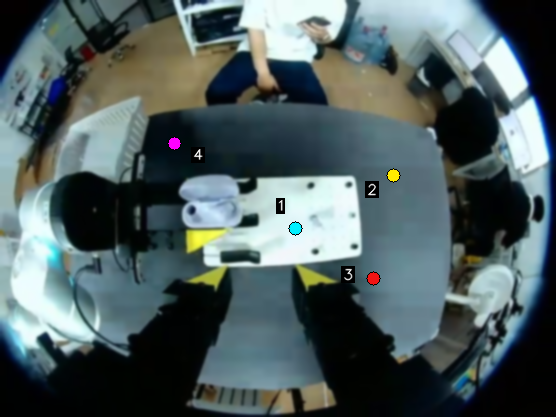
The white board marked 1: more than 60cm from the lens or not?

No

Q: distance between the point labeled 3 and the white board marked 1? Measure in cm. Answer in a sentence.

They're about 20.8cm apart.

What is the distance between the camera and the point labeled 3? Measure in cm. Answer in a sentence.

It's about 31.7cm away.

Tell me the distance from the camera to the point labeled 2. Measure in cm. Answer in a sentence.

Its depth is about 35.6cm.

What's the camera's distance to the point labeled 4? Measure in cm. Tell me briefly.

35.5cm, roughly.

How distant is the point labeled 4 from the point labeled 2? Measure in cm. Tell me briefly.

Somewhere around 50.5cm.

